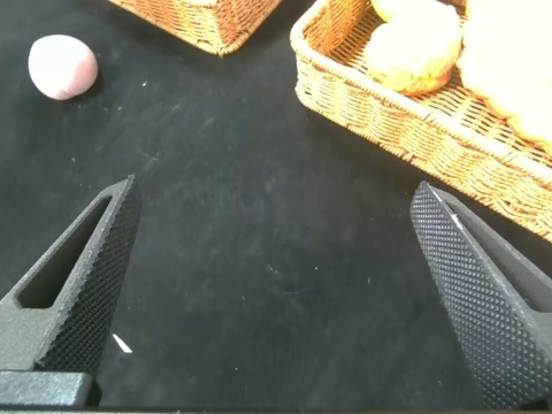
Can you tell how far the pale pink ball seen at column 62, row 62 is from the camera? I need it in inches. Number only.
15.0

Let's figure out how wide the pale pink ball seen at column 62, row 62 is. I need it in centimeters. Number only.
6.8

